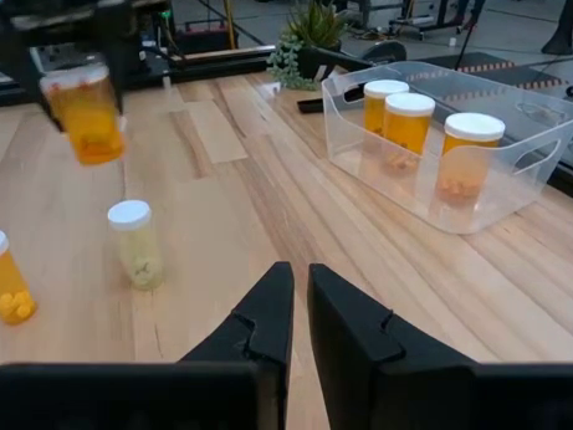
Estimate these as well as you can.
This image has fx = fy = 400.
my fingertips and the white cap located at (480, 127): how far apart? Roughly is fine.
29 cm
What is the projected distance from the fingertips to the small pale bottle located at (132, 224) along the approach direction? Roughly is fine.
15 cm
